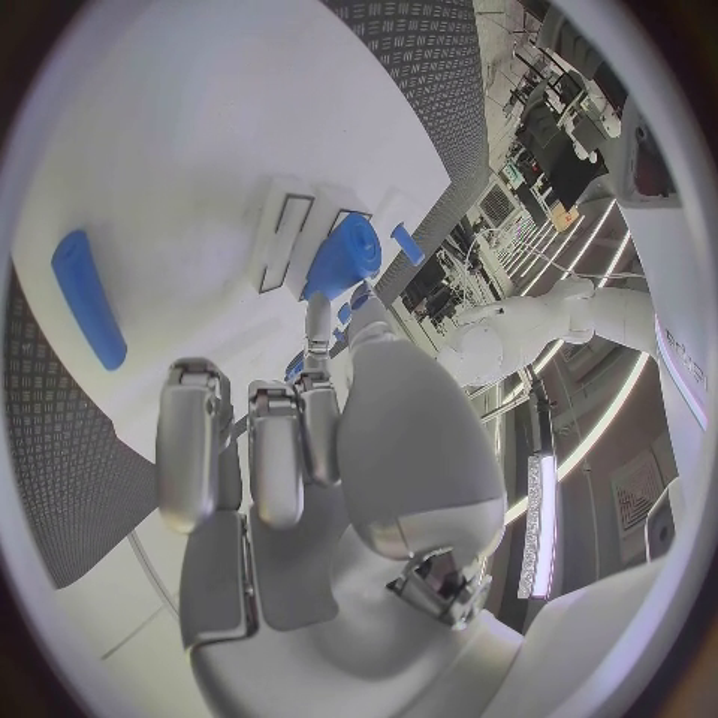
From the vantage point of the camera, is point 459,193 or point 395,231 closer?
point 395,231

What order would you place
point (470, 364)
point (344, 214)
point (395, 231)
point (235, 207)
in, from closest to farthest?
1. point (235, 207)
2. point (344, 214)
3. point (395, 231)
4. point (470, 364)

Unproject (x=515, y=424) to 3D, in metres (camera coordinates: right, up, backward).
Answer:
(2.270, -0.735, -2.173)

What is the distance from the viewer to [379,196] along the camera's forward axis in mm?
148

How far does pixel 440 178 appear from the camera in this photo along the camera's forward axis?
20.2 cm

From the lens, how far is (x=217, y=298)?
0.102 metres

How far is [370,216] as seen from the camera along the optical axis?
0.126 m

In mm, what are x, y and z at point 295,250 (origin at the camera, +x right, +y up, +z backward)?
(-33, 51, -109)

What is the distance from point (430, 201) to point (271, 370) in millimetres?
291

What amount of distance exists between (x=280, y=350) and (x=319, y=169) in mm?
185

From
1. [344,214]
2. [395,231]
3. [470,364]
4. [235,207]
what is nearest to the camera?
[235,207]

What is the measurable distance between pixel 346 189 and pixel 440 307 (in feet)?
5.784

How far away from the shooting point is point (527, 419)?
2006 millimetres

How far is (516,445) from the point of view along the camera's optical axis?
198.7cm

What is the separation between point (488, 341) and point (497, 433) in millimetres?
2647

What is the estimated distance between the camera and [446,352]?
0.298 metres

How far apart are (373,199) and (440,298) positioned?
1737 mm

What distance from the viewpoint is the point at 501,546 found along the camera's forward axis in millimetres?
1398

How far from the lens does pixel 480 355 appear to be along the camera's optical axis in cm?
27.9

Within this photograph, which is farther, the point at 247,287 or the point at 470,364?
the point at 470,364

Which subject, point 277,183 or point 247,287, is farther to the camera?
point 247,287

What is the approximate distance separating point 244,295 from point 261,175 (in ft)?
0.222

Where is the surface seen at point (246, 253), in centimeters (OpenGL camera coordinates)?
(-5.9, 4.7, -9.7)
